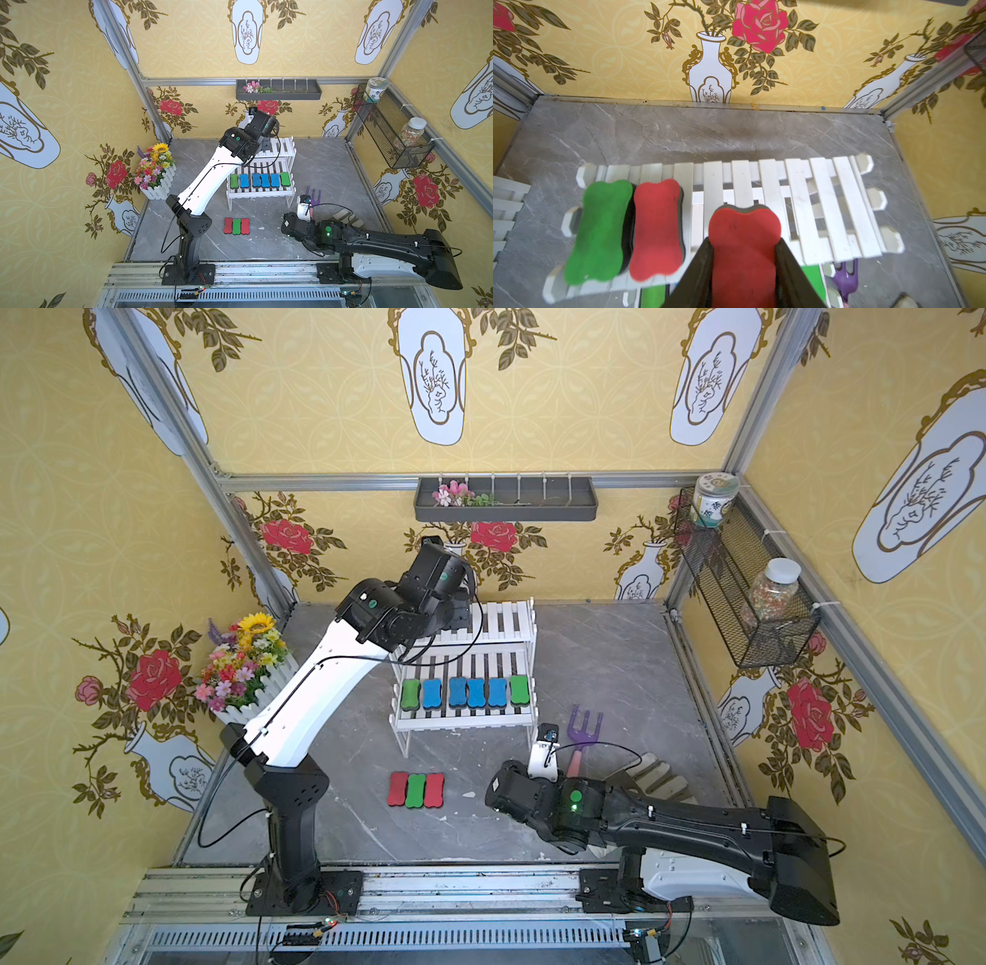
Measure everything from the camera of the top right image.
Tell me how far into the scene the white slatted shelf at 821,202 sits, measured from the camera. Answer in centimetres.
18.7 cm.
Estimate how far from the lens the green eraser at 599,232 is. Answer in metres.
0.134 m.
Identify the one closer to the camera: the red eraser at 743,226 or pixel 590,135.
The red eraser at 743,226.
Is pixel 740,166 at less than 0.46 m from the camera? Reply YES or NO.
YES.
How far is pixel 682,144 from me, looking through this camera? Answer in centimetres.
49.5 cm.
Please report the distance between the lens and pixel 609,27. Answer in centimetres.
36.7 cm.
